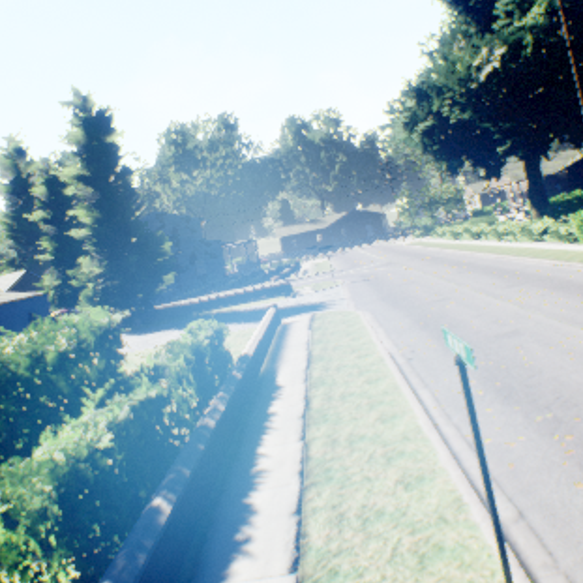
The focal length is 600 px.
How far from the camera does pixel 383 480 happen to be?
8.29m

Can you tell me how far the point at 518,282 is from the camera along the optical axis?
24.1 meters

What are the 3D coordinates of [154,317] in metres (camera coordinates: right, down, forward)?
(-9.44, 1.68, 40.62)

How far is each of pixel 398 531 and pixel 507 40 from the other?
41.2 m

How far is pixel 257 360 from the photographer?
16.8 m

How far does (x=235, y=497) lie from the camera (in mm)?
8683

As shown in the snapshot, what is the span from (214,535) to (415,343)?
402 inches

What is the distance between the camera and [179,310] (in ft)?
133

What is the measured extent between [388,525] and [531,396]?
15.8ft

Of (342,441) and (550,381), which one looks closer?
(342,441)

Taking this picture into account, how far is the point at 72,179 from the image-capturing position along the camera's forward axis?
122ft

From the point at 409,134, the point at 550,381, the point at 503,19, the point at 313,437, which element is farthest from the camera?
the point at 409,134

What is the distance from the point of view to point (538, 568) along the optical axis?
6.04 metres

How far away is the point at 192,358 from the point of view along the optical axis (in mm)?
12087

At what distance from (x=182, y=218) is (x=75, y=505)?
6648cm

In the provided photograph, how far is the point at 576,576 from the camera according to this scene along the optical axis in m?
5.83

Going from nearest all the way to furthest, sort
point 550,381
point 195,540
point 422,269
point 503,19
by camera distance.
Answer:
point 195,540 < point 550,381 < point 422,269 < point 503,19

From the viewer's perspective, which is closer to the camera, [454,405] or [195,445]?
[195,445]

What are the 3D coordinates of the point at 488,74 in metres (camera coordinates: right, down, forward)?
(13.72, -15.41, 42.07)

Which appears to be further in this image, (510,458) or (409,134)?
(409,134)

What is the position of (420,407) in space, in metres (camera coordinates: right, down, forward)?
(2.23, 1.99, 10.98)

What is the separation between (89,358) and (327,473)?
427 centimetres

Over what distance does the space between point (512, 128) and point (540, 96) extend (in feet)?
13.6
